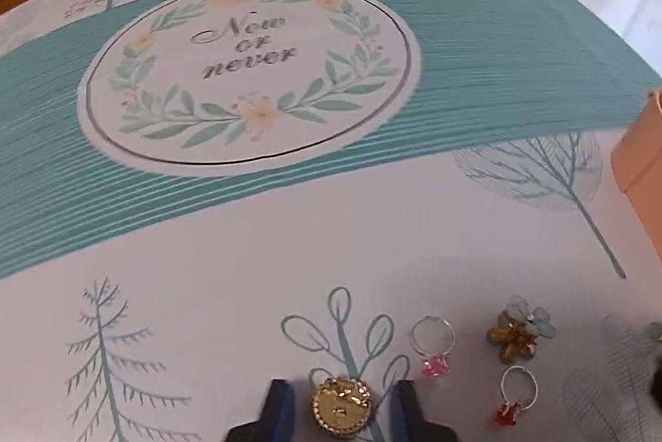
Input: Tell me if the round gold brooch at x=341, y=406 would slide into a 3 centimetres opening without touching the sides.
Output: yes
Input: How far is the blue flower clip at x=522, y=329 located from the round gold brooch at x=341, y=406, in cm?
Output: approximately 7.1 centimetres
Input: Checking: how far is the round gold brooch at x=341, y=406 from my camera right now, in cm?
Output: approximately 12.5 centimetres
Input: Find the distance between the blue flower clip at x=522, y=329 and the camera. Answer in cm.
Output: approximately 14.0 centimetres
